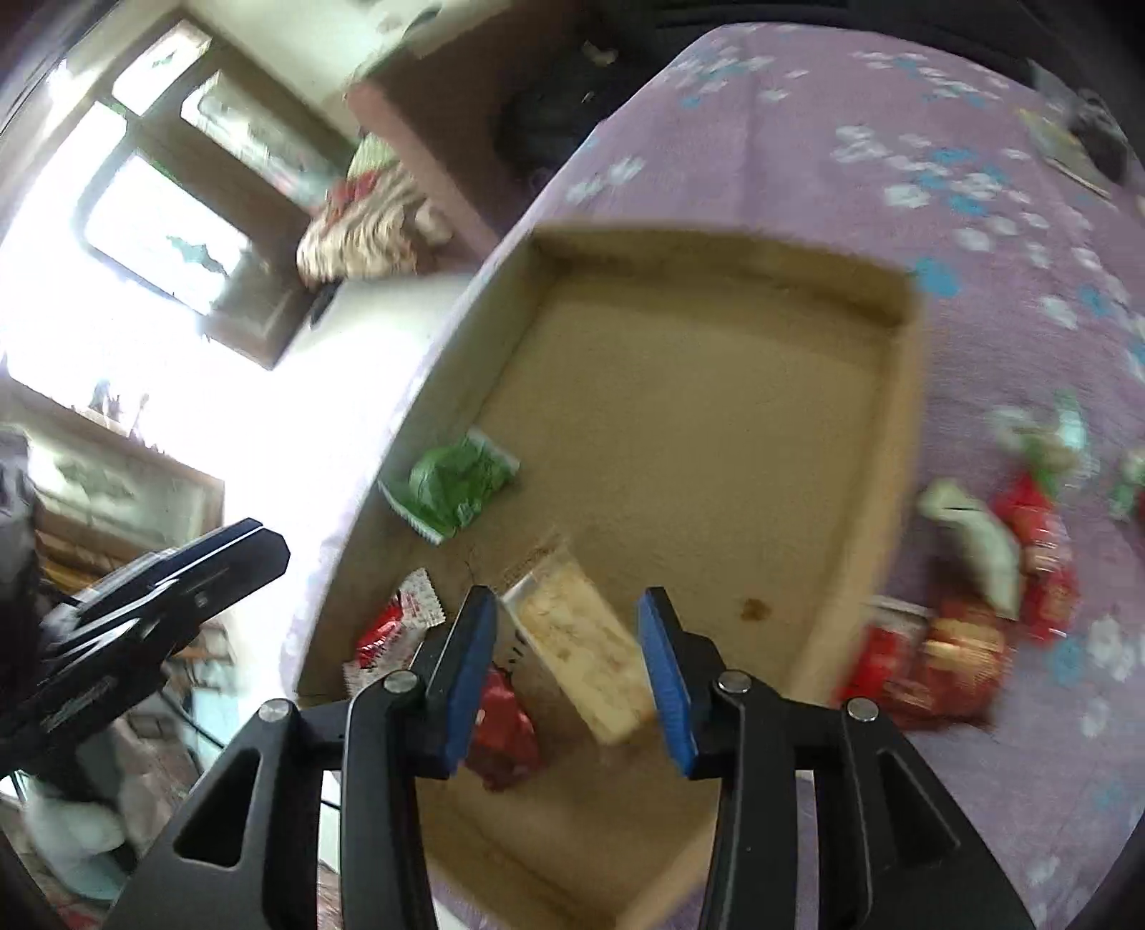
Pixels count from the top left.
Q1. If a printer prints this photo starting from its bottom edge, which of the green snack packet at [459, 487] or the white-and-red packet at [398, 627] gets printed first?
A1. the white-and-red packet

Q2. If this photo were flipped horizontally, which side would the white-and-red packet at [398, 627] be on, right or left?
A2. right

